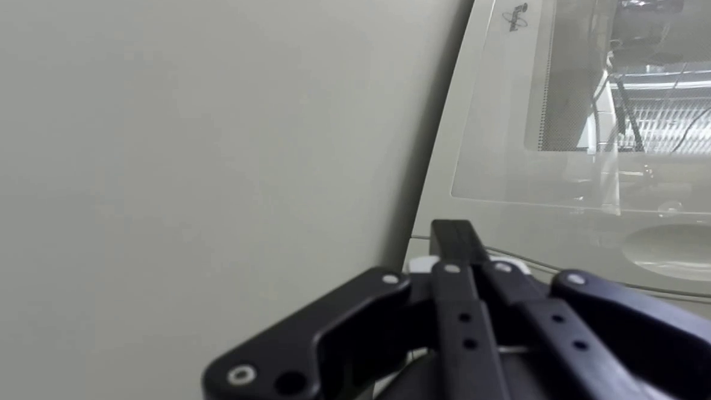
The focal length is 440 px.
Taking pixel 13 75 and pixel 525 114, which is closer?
pixel 13 75

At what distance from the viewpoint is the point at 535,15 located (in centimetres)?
36.6

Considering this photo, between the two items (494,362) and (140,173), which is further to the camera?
(140,173)

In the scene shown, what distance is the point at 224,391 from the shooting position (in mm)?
81

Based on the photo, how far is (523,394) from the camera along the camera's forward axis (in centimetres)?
8.2

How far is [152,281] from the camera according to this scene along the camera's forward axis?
0.408ft

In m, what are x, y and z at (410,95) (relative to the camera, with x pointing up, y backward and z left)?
(0.069, -0.292, -0.036)

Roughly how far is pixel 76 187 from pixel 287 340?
6.0 centimetres

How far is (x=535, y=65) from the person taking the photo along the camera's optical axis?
33.8 centimetres

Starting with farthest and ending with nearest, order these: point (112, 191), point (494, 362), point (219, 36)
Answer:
point (219, 36), point (112, 191), point (494, 362)

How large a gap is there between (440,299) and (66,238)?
3.44 inches

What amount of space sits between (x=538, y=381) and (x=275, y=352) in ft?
0.174

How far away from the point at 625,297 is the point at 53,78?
0.144 meters

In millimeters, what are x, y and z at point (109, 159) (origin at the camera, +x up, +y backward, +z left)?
(10, -110, 60)

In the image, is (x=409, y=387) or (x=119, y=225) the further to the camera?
(x=119, y=225)

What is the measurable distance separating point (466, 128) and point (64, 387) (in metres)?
0.269

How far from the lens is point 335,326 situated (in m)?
0.099

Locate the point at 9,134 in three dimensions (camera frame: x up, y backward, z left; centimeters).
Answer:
(1.3, -9.2, 7.0)

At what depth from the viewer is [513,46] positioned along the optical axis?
0.348m

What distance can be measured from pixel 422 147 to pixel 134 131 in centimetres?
22.9

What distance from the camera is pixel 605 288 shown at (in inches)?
4.47

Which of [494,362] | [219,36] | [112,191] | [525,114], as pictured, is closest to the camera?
[494,362]

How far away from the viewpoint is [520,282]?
0.118 meters
